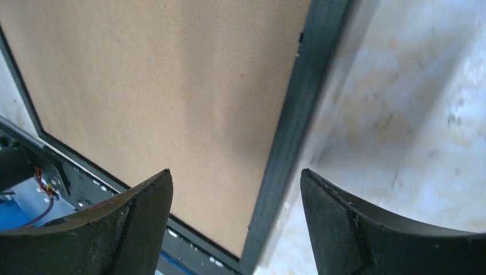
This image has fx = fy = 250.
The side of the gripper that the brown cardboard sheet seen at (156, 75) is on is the left.
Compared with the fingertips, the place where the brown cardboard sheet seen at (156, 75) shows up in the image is higher.
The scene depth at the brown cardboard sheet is 184 mm.
